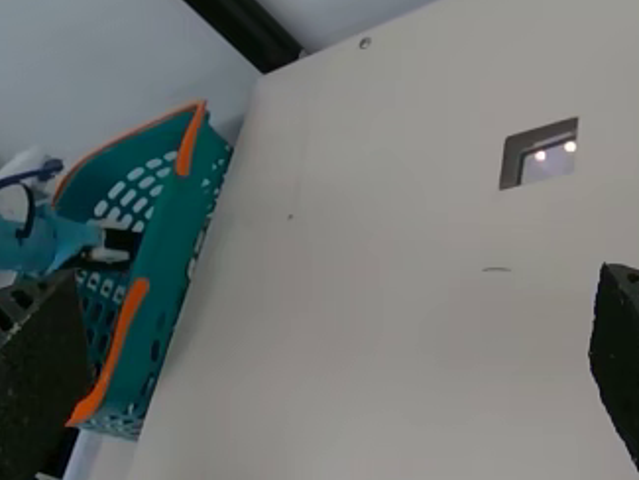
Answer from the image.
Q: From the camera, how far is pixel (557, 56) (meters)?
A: 0.612m.
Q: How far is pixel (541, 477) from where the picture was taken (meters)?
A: 0.441m.
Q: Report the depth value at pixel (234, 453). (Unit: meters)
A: 0.636m.
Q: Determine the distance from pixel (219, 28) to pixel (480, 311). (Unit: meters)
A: 0.508m.
